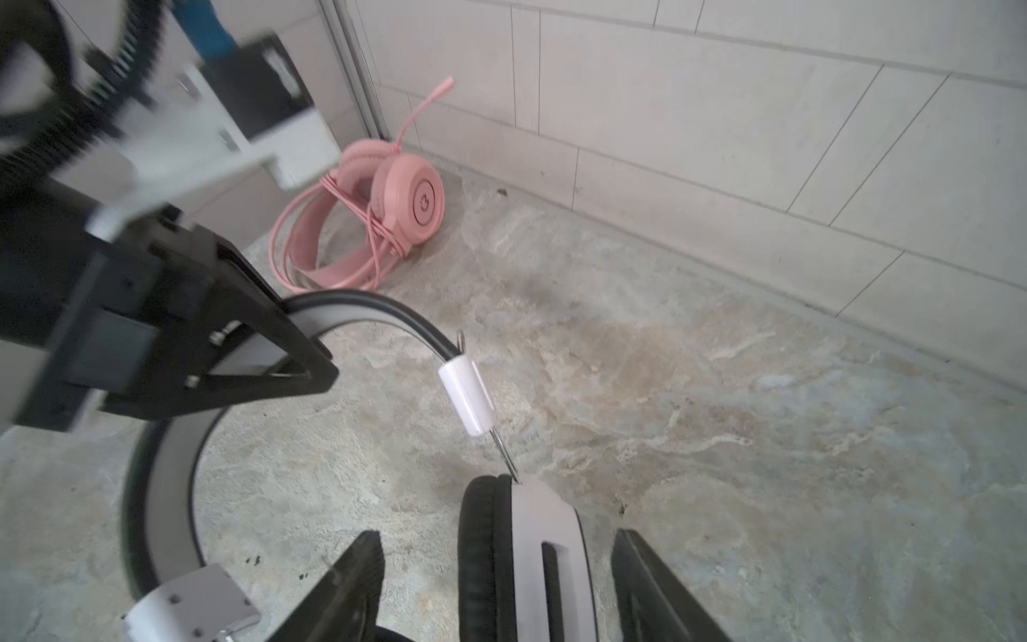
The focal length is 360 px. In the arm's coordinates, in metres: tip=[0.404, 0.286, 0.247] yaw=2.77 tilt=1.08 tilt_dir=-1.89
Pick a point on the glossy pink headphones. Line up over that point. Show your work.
Glossy pink headphones: at (389, 205)
Going straight down, the gripper lands at: (498, 562)
Offset right in the picture ≈ -0.133 m
Offset up in the picture ≈ 0.357 m
Picture right, in the arm's axes = (cos(yaw), sin(yaw)) = (cos(2.77), sin(2.77)) = (-0.932, 0.363)
Picture up, in the arm's axes = (-sin(yaw), cos(yaw)) = (-0.363, -0.932)
Move = offset right × picture right + offset up × picture up = -0.133 × (-0.932, 0.363) + 0.357 × (-0.363, -0.932) = (-0.006, -0.381) m
New position = tip + move = (0.404, 0.286) + (-0.006, -0.381) = (0.398, -0.095) m
Distance to move = √((-0.006)² + (-0.381)²) = 0.381 m
Lined up before moving (within 0.02 m)? 0.381 ≥ 0.02, so no
